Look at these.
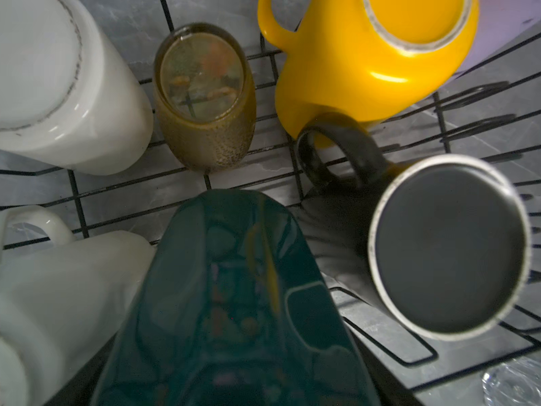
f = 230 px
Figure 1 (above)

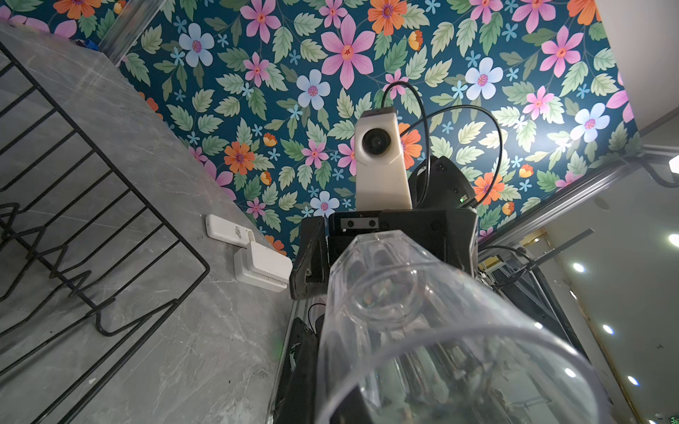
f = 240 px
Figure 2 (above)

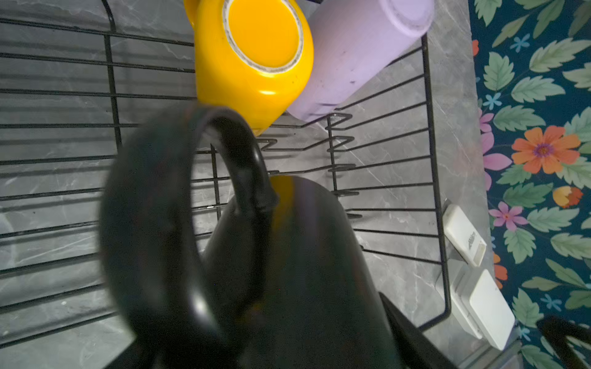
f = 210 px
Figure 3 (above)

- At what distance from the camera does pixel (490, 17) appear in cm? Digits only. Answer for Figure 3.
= 44.7
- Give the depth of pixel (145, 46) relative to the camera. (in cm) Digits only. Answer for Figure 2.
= 59.1
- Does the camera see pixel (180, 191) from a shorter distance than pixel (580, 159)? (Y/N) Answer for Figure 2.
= Y.
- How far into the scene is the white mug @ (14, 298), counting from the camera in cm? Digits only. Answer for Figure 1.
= 6.7
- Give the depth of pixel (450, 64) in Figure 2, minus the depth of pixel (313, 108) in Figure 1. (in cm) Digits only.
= 42.8
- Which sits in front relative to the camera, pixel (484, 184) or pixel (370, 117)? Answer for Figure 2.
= pixel (370, 117)
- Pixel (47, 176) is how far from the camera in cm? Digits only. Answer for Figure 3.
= 17.9
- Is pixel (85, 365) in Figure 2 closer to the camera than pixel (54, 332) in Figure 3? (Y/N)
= N.
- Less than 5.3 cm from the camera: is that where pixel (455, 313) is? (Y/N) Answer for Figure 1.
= N.
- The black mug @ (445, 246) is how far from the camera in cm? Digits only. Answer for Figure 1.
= 11.8
